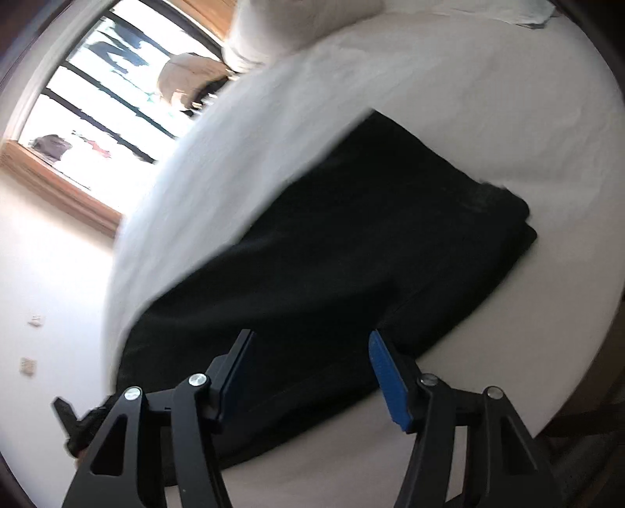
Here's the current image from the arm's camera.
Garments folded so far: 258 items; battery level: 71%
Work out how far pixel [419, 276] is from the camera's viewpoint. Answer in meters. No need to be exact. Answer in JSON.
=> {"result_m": 0.13}
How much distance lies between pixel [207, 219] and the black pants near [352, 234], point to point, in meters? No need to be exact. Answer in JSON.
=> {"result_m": 0.25}
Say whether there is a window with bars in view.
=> Yes, there is.
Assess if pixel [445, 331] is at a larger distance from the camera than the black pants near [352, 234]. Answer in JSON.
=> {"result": false}
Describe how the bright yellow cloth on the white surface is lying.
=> The cloth lying on the white surface is black, not yellow.
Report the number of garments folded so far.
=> 258 items
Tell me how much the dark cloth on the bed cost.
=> Can't tell its price from the photo.
